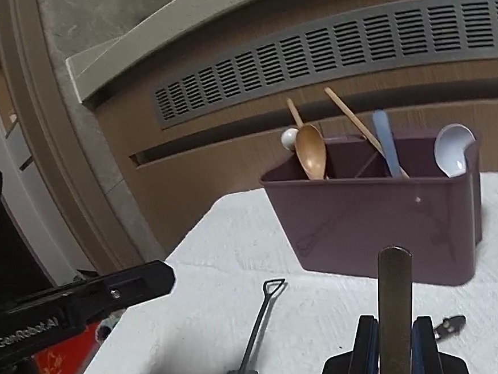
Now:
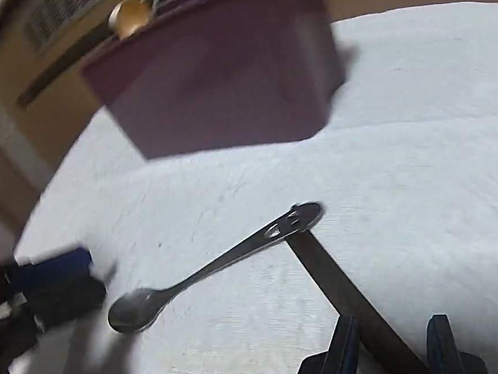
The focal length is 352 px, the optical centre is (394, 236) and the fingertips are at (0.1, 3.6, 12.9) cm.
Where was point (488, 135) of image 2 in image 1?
out of view
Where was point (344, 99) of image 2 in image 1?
[483, 256]
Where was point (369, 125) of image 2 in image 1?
out of view
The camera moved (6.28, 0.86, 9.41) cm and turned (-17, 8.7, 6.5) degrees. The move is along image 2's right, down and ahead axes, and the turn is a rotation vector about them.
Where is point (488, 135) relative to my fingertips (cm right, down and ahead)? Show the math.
In image 1: out of view, so can't triangulate
Depth ≈ 17.7 cm
Right of the camera ≈ 5.0 cm
Down from the camera ≈ -5.4 cm
Offset = (right, down, depth) - fingertips = (5.0, -5.4, 17.7) - (0.1, 3.6, 12.9) = (4.9, -9.0, 4.8) cm
Is that point where the fingertips would close? no
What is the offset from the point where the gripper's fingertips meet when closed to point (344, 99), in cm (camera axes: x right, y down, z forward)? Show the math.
In image 1: (483, 256)
Lens distortion: too large to triangulate
Depth ≈ 21.9 cm
Right of the camera ≈ -3.3 cm
Down from the camera ≈ -9.0 cm
Offset = (right, down, depth) - fingertips = (-3.3, -9.0, 21.9) - (0.1, 3.6, 12.9) = (-3.4, -12.6, 9.0) cm
Is that point where the fingertips would close? no
